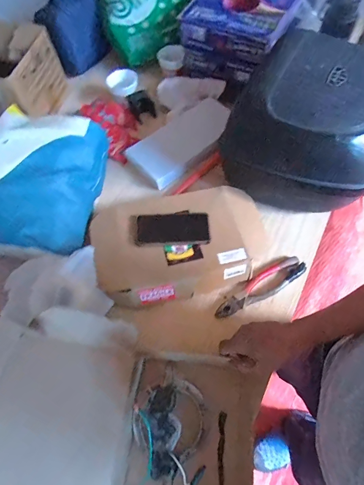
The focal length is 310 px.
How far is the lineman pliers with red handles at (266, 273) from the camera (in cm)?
68.6
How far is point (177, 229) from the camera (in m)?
0.674
